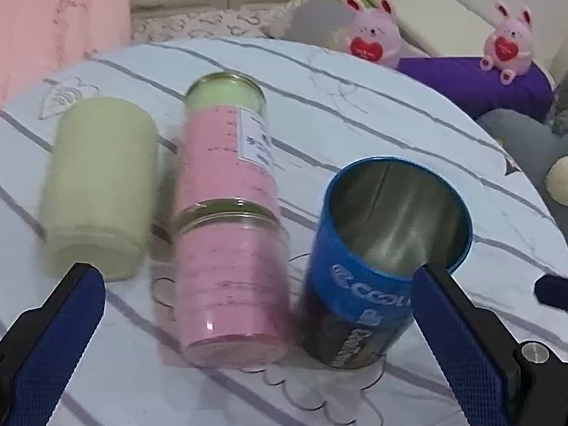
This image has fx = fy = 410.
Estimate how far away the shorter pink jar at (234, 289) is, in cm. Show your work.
Physical size ≈ 5.8 cm
Edge pixels: (176, 291), (289, 288)
Size in pixels = sqrt((289 - 176)^2 + (291 - 288)^2) = 113 px
Distance from the camera = focal length * physical size / size in pixels = 410 * 5.8 / 113 = 21.0 cm
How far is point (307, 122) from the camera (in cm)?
37.7
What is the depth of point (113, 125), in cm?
26.1
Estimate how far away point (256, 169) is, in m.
0.249
